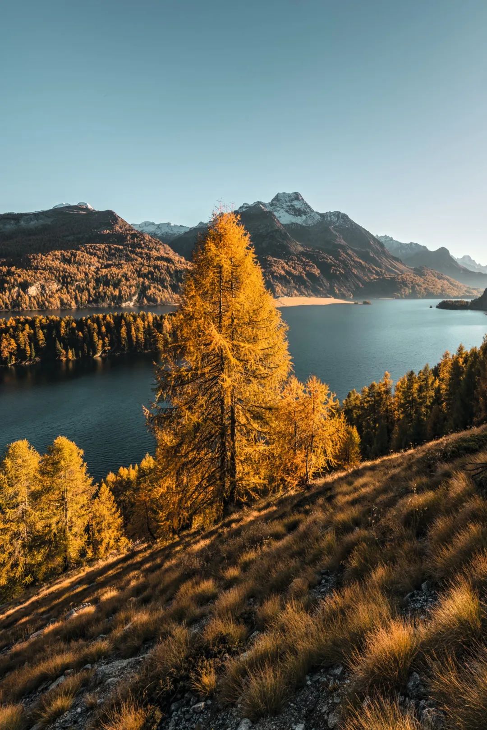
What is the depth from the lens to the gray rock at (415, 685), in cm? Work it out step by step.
Edge pixels: (414, 672), (414, 698)
True size parallel to the image plane ≈ 23.4 cm
Size in the image = 698 - 672 = 26 px
Focal length ≈ 320 px
Distance from the camera = focal length * true size / size in the image = 320 * 23.4 / 26 = 288.0 cm
